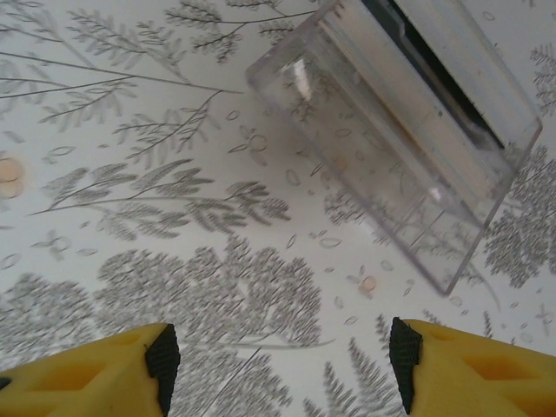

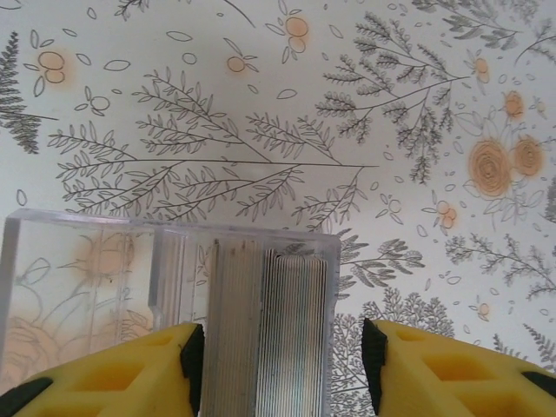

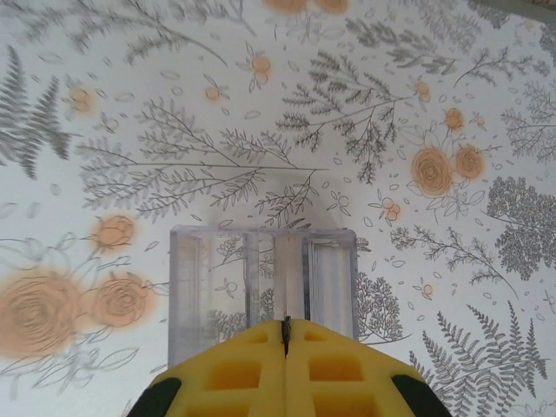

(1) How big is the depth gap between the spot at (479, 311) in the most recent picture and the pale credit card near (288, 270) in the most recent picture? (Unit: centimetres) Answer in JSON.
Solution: {"answer_cm": 4.4}
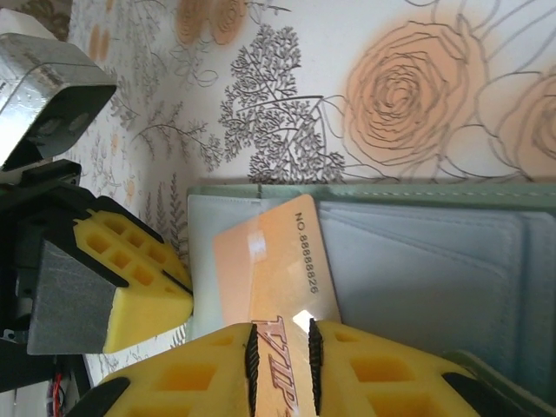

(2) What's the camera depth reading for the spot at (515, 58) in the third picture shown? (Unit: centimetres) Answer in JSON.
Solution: {"answer_cm": 32.7}
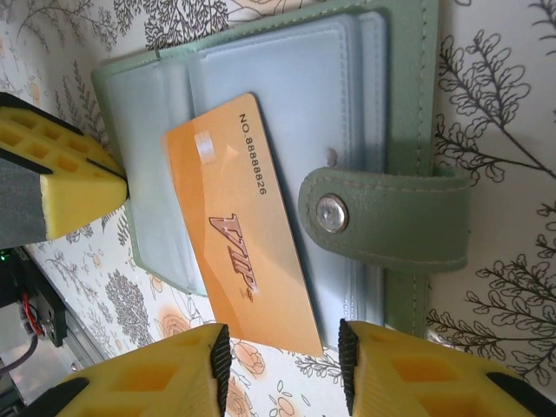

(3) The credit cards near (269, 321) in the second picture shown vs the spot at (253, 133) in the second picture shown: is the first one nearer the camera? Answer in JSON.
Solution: {"answer": true}
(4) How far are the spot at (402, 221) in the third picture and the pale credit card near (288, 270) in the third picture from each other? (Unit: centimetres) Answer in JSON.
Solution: {"answer_cm": 9.9}
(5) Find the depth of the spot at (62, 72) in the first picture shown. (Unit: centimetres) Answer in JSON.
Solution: {"answer_cm": 14.4}
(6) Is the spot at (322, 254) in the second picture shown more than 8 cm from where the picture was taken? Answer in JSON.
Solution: {"answer": true}
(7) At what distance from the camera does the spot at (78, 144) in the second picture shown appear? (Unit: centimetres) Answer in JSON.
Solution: {"answer_cm": 14.1}
